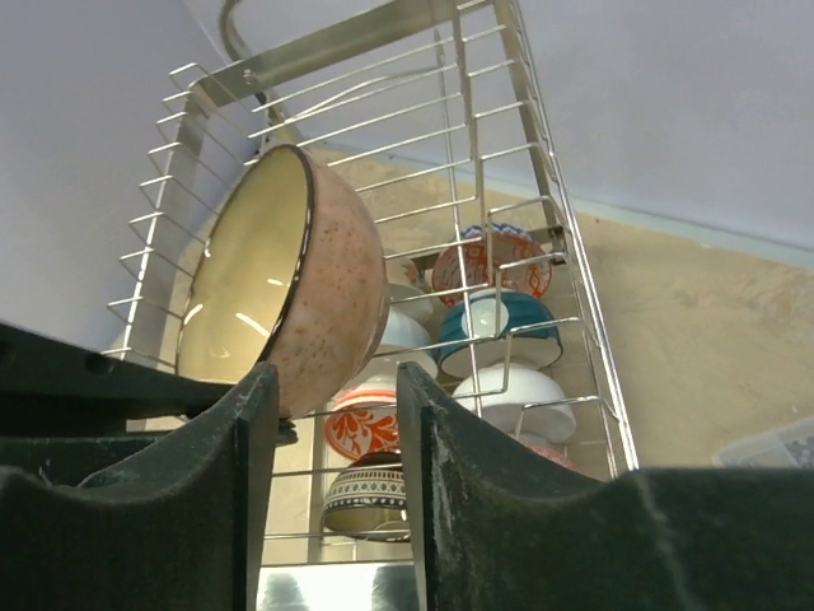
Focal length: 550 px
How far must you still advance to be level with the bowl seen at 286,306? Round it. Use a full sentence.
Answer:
The gripper's remaining advance to be level with the bowl seen at 286,306 is 4 centimetres.
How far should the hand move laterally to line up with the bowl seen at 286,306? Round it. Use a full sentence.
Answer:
In the left-right direction, the bowl seen at 286,306 is displaced from the claw by 2 centimetres to the left.
